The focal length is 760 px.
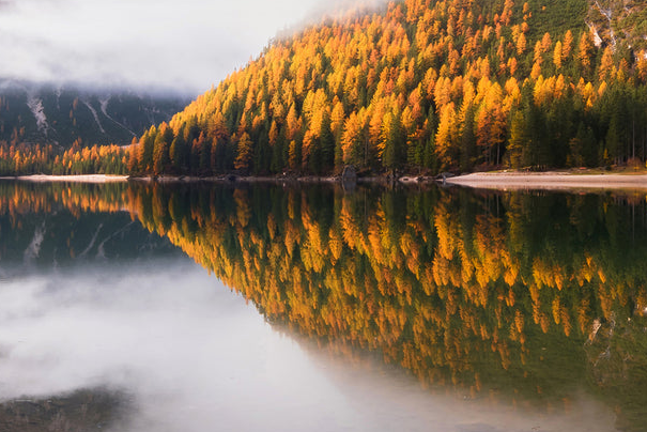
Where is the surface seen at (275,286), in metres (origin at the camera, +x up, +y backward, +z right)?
(-2.17, -24.32, -1.40)

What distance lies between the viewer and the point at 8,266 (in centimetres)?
3076

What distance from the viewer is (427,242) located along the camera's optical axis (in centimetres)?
3521

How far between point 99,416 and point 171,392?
4.63 feet

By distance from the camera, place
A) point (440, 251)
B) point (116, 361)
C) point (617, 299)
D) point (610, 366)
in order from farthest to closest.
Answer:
point (440, 251), point (617, 299), point (116, 361), point (610, 366)

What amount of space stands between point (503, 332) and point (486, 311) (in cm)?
214

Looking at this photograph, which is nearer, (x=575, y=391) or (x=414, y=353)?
(x=575, y=391)

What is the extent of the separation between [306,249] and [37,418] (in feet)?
71.6

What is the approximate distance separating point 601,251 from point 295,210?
1517 inches

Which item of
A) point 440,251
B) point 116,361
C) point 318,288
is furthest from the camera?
point 440,251

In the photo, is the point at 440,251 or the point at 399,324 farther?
the point at 440,251

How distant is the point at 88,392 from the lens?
13559 millimetres

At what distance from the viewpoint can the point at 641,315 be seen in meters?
17.1

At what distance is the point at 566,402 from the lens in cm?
1140

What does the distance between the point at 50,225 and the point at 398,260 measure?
30.6 m

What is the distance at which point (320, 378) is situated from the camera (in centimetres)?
1392

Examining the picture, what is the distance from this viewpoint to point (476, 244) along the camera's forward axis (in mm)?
33555

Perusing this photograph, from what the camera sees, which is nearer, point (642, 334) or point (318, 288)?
point (642, 334)

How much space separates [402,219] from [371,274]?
83.3ft

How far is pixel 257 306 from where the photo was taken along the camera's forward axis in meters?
21.2

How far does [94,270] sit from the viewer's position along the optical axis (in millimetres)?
29595

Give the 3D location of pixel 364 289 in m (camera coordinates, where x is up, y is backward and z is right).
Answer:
(-2.17, -22.76, 1.25)

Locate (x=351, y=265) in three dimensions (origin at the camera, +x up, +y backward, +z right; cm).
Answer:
(-181, -2807, 108)
